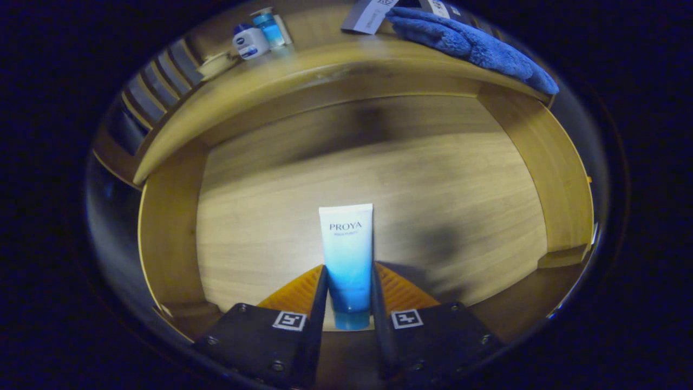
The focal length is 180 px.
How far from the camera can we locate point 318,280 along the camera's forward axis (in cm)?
11.8

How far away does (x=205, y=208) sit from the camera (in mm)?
205

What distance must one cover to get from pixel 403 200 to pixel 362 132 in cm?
10.2

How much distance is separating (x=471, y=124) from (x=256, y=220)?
30.8 centimetres

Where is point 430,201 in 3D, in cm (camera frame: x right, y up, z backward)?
(7.9, 0.1, -16.4)

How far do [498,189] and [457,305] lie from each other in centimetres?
16.1

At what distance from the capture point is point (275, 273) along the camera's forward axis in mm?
164

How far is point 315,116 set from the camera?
0.692 feet

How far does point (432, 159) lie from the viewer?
0.172m

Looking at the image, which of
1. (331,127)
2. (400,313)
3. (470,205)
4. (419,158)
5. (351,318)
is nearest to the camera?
(400,313)

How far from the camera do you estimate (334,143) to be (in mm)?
196

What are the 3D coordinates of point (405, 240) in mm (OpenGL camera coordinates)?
(52, -42, -160)

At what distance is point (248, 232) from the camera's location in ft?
0.596

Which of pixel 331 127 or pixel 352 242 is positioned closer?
pixel 352 242

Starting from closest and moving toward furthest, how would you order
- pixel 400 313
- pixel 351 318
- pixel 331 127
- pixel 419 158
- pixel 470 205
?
pixel 400 313 < pixel 351 318 < pixel 470 205 < pixel 419 158 < pixel 331 127

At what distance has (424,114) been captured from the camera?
188 mm

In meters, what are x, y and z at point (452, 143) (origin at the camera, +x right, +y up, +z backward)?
(0.119, 0.080, -0.174)

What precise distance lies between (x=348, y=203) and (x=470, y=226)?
0.422 feet

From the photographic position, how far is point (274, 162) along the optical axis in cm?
20.1

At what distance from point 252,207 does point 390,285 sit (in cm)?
17.6

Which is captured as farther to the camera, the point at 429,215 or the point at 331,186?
the point at 331,186

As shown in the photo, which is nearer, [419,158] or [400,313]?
[400,313]

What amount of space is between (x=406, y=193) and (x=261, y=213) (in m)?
0.160
